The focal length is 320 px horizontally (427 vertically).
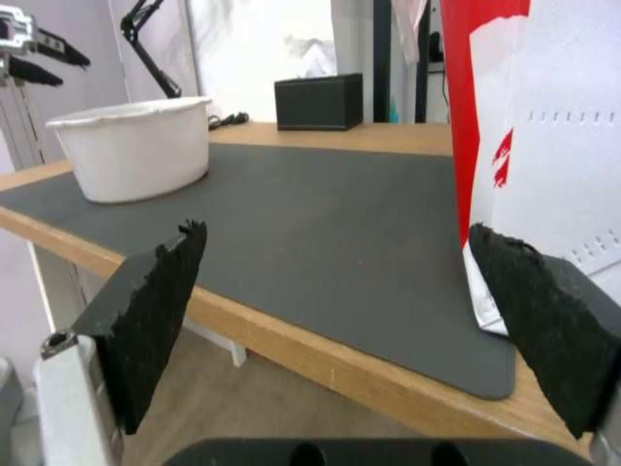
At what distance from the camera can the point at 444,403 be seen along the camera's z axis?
178 mm

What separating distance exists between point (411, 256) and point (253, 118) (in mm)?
867

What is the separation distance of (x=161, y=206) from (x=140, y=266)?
39.8cm

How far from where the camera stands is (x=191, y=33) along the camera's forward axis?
3.599 feet

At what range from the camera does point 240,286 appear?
28.4 cm

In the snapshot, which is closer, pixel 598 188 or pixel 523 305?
pixel 523 305

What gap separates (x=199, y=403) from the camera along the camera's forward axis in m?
1.219

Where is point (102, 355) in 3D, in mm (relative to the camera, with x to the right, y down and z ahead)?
(-49, 22, 74)

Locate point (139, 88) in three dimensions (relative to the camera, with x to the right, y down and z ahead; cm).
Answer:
(-67.6, -42.4, 124.6)

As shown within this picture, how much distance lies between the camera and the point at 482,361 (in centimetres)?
19.5

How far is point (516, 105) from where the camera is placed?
0.173 meters

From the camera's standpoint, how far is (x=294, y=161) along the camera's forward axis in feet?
1.945

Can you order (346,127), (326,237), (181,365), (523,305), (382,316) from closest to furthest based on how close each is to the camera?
(523,305) < (382,316) < (326,237) < (346,127) < (181,365)

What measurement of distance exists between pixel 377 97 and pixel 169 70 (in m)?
0.737

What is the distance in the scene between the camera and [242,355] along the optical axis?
1.375 m

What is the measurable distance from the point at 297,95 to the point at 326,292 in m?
0.614

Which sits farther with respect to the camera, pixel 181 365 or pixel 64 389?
pixel 181 365

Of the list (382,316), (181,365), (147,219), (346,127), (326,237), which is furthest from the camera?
(181,365)

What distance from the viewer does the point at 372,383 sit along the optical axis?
0.205 metres

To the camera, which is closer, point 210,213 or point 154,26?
point 210,213

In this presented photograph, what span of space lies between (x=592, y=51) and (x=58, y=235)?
0.530 m

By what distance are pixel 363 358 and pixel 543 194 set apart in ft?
0.422

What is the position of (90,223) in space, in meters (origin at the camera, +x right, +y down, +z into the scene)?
(-0.298, -0.008, 0.426)
